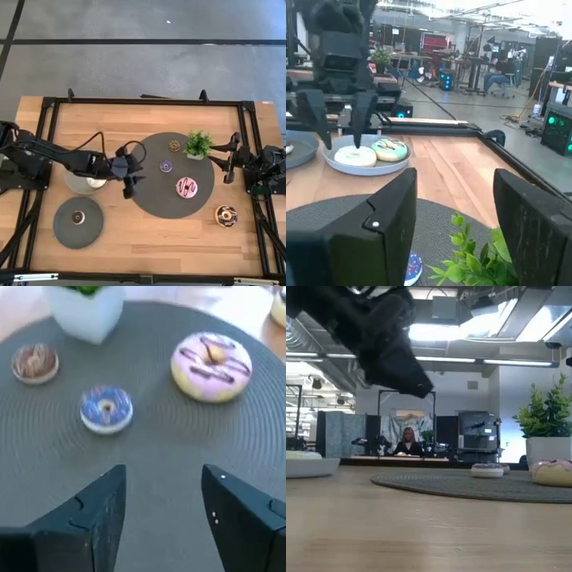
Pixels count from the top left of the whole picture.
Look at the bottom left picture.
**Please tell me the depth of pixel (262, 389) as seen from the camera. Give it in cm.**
29.7 cm

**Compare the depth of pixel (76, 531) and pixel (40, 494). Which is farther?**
pixel (40, 494)

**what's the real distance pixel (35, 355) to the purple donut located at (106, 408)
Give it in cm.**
10.6 cm

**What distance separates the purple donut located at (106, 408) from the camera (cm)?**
25.4 cm

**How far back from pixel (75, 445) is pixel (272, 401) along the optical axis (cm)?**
3.8 cm

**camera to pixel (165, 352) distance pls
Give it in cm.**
32.4 cm

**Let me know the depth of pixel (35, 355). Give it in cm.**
28.6 cm

